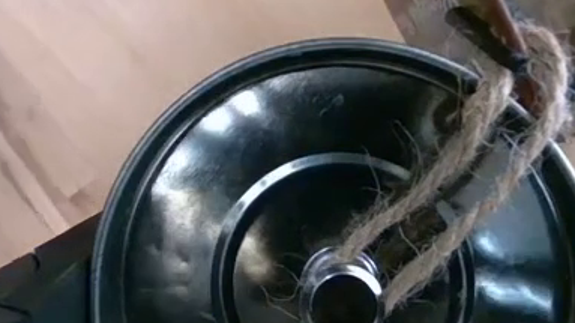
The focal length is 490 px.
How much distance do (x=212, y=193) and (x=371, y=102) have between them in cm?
3.0

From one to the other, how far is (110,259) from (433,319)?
0.053 metres

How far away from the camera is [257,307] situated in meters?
0.083

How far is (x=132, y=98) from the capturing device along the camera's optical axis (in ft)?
0.539

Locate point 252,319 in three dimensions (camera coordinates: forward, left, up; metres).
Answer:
(0.084, 0.006, -0.026)

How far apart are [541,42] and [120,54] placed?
132 millimetres

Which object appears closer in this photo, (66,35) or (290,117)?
(290,117)

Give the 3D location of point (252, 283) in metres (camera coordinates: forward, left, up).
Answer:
(0.083, 0.006, -0.020)

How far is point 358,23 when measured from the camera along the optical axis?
6.57 inches

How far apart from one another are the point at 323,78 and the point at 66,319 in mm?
51

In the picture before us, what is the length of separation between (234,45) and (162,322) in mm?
107

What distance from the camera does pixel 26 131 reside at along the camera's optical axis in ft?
1.007

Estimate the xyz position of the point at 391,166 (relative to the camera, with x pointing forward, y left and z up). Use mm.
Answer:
(81, -17, -1)

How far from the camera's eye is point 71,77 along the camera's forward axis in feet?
0.535

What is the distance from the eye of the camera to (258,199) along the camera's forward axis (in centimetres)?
8.3

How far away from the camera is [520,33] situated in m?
0.078

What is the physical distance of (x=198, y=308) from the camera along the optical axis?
8.2cm

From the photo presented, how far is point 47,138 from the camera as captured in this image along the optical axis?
1.010ft

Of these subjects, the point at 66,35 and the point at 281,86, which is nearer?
the point at 281,86

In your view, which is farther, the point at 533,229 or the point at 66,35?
the point at 66,35
